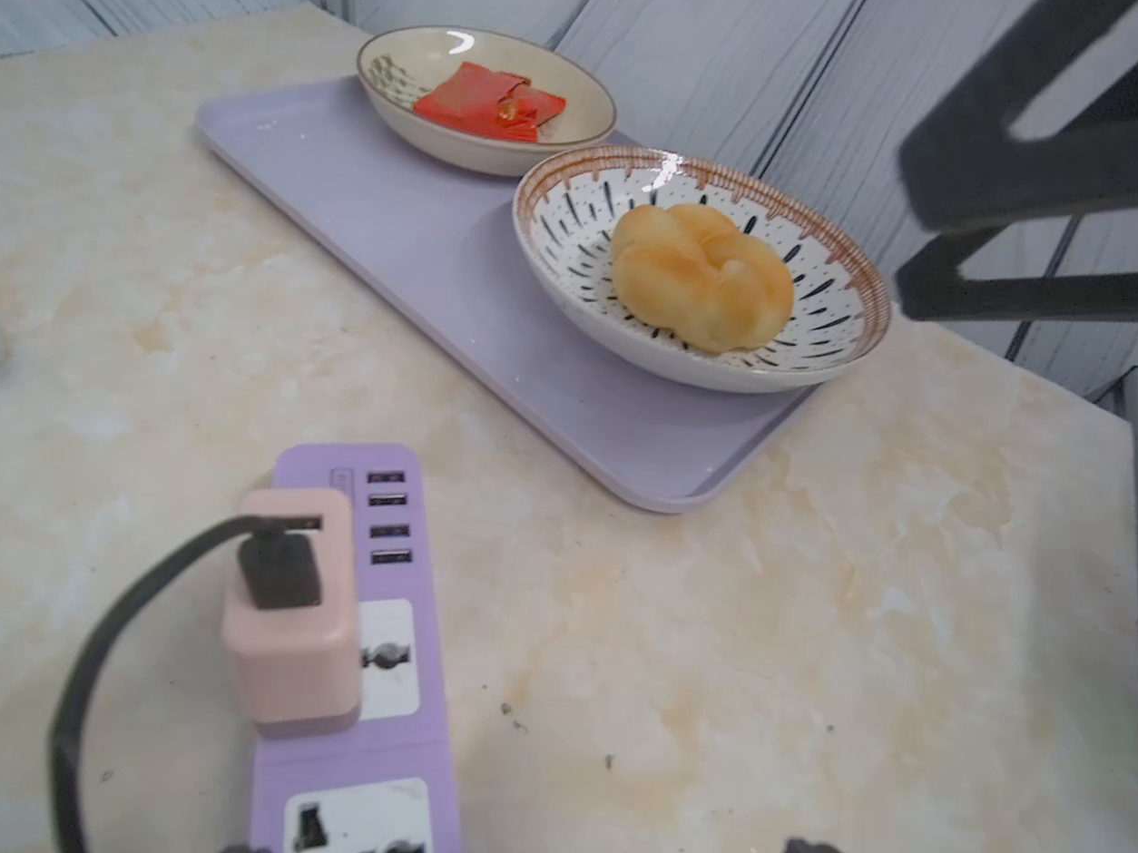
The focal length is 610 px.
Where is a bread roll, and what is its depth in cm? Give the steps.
Location: (703, 287)
Endpoints: (612, 229), (787, 323)
Span in the image = √((787 - 612)² + (323 - 229)²) = 199 px
Real span ≈ 9.7 cm
Distance = focal length · real span / span in the image = 610 · 9.7 / 199 = 29.7 cm
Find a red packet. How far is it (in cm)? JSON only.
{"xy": [490, 103], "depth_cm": 41.0}
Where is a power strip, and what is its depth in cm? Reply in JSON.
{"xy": [354, 759], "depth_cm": 14.3}
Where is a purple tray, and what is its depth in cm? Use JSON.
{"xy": [419, 250], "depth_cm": 32.5}
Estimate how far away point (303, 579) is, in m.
0.117
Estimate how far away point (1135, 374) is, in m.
0.407
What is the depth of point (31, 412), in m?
0.223
